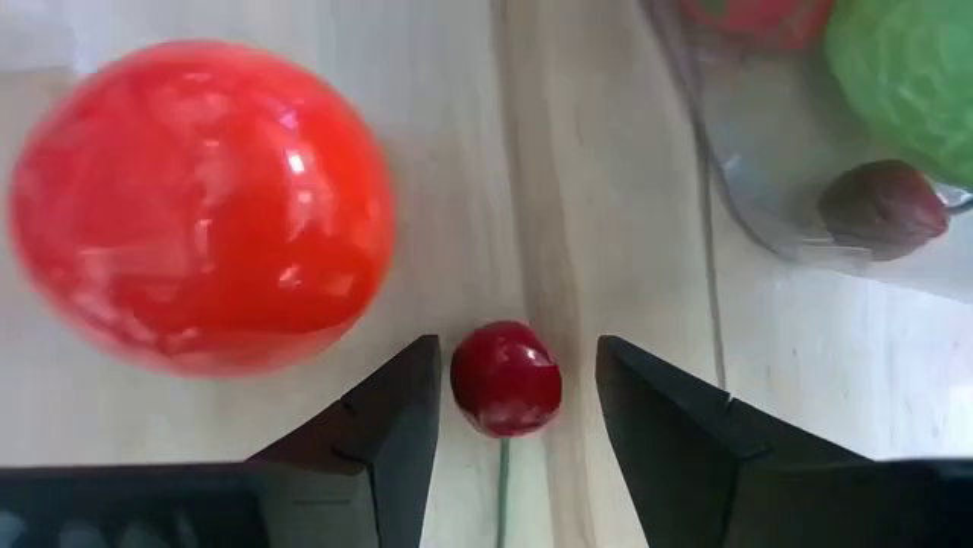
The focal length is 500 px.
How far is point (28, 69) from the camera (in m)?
0.101
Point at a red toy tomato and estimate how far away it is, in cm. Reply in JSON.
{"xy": [199, 206], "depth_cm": 6.3}
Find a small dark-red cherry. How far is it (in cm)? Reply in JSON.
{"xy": [505, 375], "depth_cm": 9.9}
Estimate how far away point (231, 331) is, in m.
0.068
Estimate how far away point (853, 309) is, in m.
0.120
